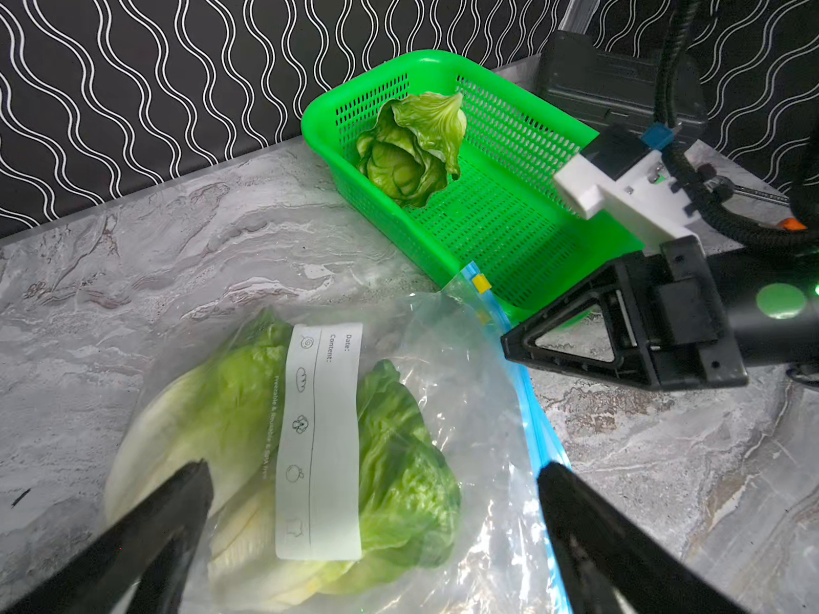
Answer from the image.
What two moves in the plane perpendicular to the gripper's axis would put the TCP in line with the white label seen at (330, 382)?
Left 1.2 in and down 2.8 in.

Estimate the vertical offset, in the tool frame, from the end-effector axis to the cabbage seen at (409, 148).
Up 1.8 in.

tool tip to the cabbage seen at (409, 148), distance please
14.2 in.

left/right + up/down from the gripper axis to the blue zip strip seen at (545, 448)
Right 4.9 in and down 4.8 in.

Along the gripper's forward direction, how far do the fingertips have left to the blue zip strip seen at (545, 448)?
4.4 in.

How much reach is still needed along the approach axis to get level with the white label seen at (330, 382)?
4.8 in.

